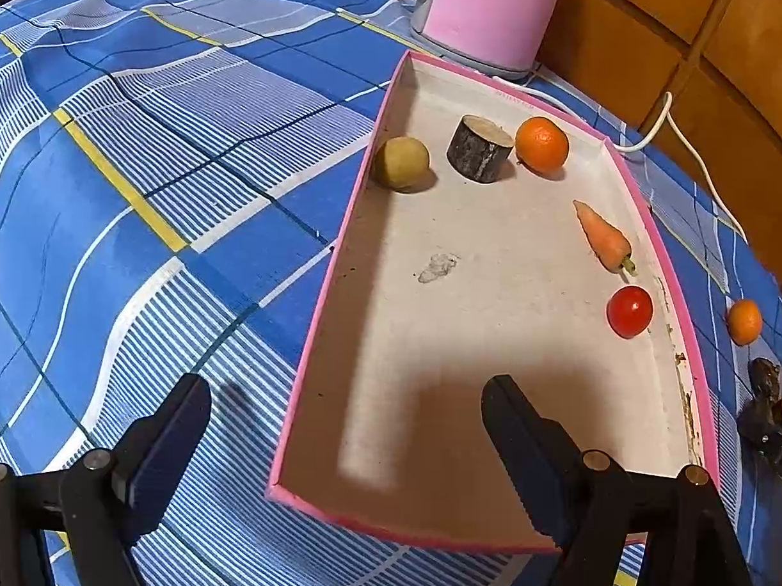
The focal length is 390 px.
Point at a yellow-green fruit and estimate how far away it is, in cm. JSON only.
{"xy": [401, 162], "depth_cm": 18.3}
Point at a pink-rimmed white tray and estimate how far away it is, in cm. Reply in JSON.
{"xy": [323, 309], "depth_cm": 11.4}
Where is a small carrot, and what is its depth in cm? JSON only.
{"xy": [603, 236], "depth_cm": 19.8}
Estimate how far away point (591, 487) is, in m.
0.059
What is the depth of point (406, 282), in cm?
16.1
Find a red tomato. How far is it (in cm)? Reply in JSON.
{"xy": [630, 311], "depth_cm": 15.8}
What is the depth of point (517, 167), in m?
0.243
